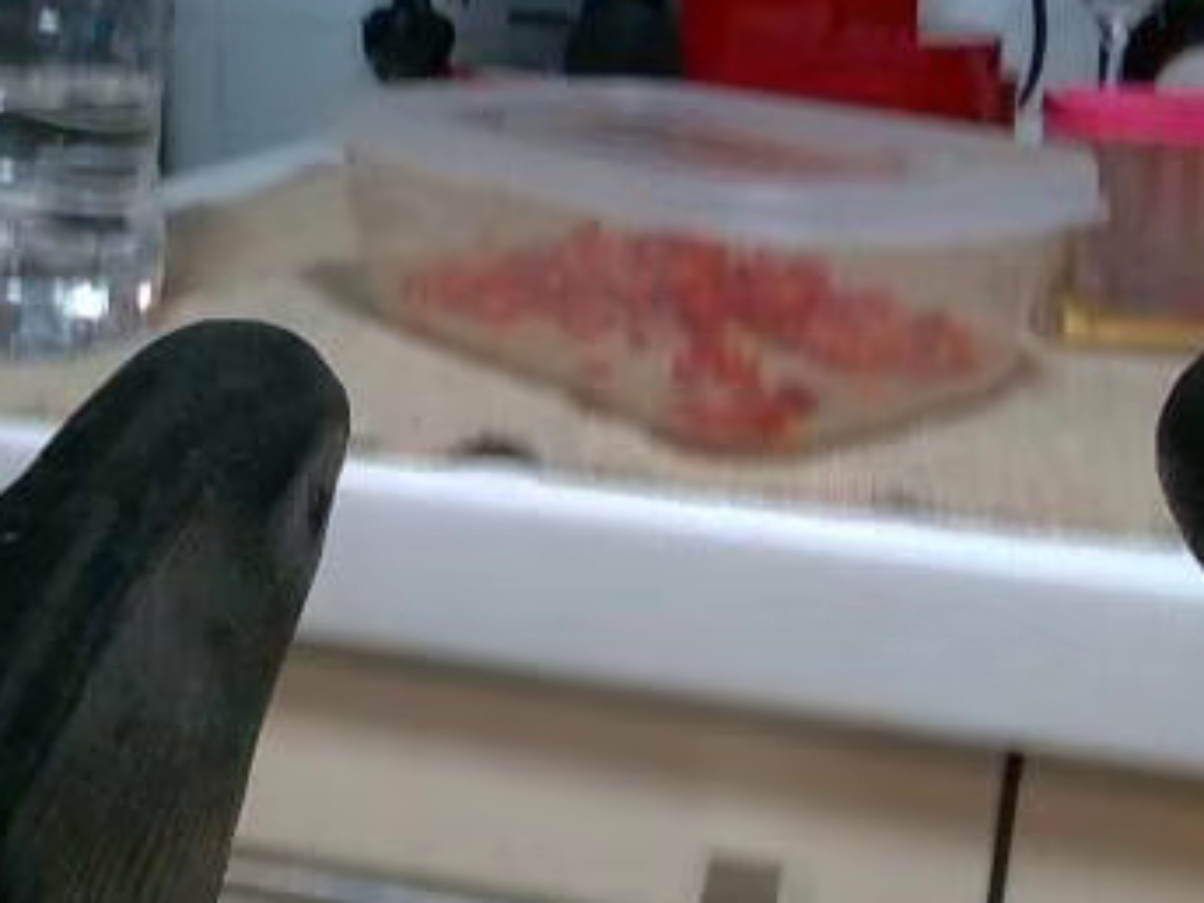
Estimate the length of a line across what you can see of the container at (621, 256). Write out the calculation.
True size ≈ 16.8 cm
Edge pixels: (357, 221), (1026, 311)
Apparent size = √((1026 − 357)² + (311 − 221)²) = 675 px
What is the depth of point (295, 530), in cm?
9.2
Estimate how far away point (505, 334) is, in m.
0.320
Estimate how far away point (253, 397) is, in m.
0.089
